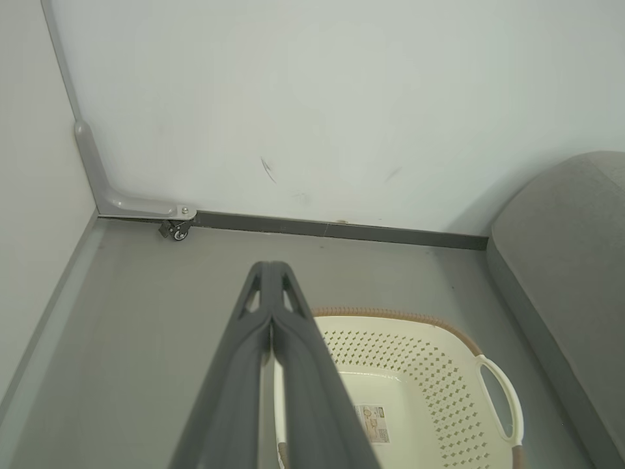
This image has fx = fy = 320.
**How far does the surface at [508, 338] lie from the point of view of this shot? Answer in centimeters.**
69.4 centimeters

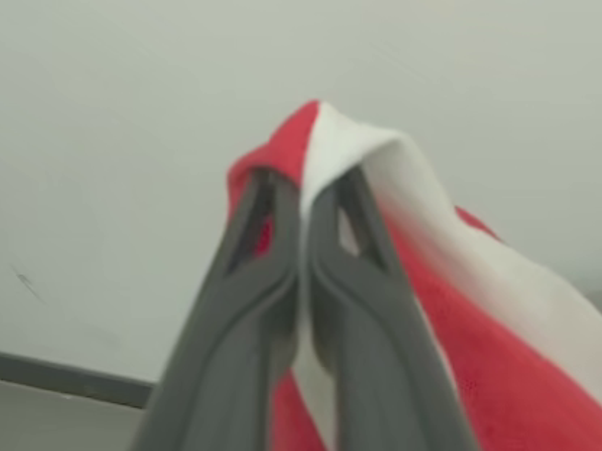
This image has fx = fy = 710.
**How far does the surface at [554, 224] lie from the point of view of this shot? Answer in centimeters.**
54.5 centimeters

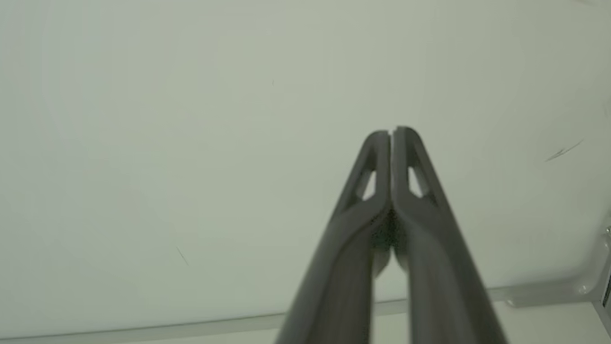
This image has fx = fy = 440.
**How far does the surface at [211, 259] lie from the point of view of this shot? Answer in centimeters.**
83.5 centimeters

